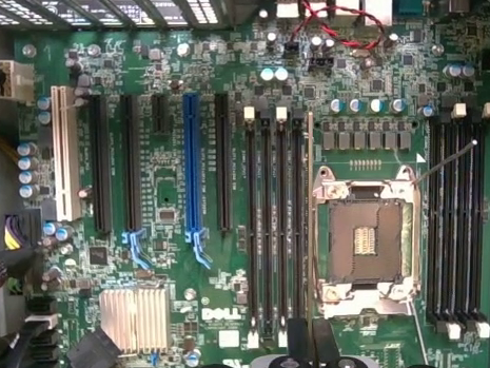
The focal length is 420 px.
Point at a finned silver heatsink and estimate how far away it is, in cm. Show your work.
Position in the image: (135, 313)
Opposite edges: (101, 321), (169, 321)
Span in the image = 169 - 101 = 68 px
Actual span ≈ 4.5 cm
Depth = focal length * actual span / span in the image = 420 * 4.5 / 68 = 27.8 cm
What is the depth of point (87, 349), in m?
0.234
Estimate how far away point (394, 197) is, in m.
0.285
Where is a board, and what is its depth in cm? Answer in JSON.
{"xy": [142, 64], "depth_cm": 27.5}
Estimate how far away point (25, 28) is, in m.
0.267
